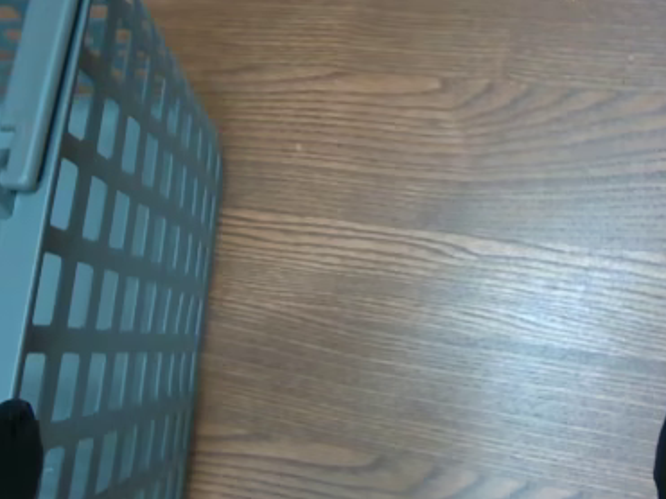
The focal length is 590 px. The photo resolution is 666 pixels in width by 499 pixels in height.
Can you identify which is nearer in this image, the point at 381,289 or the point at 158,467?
the point at 158,467

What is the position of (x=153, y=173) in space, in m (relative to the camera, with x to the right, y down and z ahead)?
(-0.099, -0.042, 0.322)

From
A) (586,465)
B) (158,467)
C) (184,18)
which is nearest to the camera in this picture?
(158,467)

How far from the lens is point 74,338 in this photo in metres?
0.25

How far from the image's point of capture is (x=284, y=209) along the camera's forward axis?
1.492 feet

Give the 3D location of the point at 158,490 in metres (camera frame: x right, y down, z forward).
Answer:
(-0.108, 0.149, 0.366)

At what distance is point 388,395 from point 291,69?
26.9 cm

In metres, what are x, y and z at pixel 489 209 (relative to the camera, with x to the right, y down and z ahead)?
(0.115, -0.030, 0.429)

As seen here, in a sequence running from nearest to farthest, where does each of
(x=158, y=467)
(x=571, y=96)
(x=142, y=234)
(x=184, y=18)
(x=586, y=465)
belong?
(x=142, y=234), (x=158, y=467), (x=586, y=465), (x=571, y=96), (x=184, y=18)

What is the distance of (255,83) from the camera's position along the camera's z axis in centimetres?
47.8

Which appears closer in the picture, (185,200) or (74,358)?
(74,358)

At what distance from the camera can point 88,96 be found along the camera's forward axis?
0.27 meters

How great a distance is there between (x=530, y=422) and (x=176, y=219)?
27.1 centimetres

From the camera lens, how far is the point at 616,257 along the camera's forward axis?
0.41 m

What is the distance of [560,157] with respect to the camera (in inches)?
16.82

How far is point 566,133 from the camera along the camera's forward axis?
0.43m

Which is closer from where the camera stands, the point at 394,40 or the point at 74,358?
the point at 74,358

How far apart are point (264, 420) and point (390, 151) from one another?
0.22m

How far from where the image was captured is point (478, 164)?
43.6cm

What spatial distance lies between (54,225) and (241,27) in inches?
12.19

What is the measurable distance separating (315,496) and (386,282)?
15.9 centimetres

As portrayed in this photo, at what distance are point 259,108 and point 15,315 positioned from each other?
0.32 m

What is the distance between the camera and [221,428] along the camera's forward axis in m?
0.43
